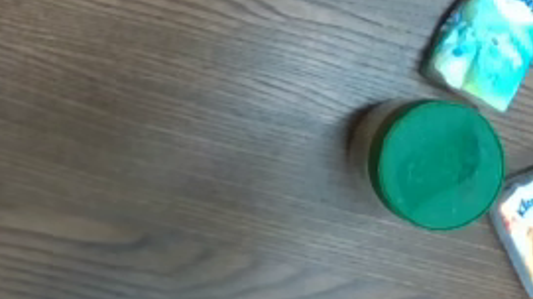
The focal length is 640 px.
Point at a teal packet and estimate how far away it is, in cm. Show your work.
Pixel: (494, 30)
Edges: (451, 15), (531, 60)
Size in the image = sqrt((531 - 451)^2 + (60 - 15)^2) = 92 px
Physical size ≈ 5.4 cm
Distance from the camera = focal length * physical size / size in the image = 640 * 5.4 / 92 = 37.6 cm
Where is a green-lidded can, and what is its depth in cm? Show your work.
Pixel: (429, 162)
Edges: (427, 101), (427, 227)
Size in the image = 227 - 101 = 126 px
Physical size ≈ 6.2 cm
Distance from the camera = focal length * physical size / size in the image = 640 * 6.2 / 126 = 31.5 cm
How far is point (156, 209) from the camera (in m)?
0.385
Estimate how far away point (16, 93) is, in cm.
37.5
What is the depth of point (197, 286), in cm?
38.9
